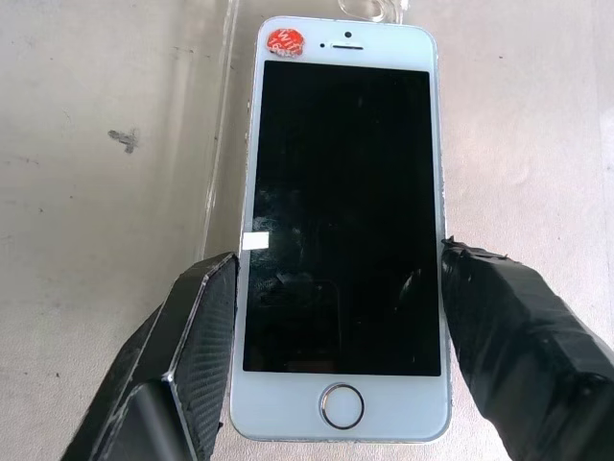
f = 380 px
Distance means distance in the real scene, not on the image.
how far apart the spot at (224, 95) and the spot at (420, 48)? roughly 6.3 cm
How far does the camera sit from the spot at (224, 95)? roughly 12.3 cm
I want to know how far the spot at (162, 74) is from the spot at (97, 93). roughly 2.1 cm
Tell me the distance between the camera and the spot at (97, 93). roughly 11.8 cm
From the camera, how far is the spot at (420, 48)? roughly 11.6 cm
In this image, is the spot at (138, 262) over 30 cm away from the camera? no
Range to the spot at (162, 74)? roughly 12.1 cm
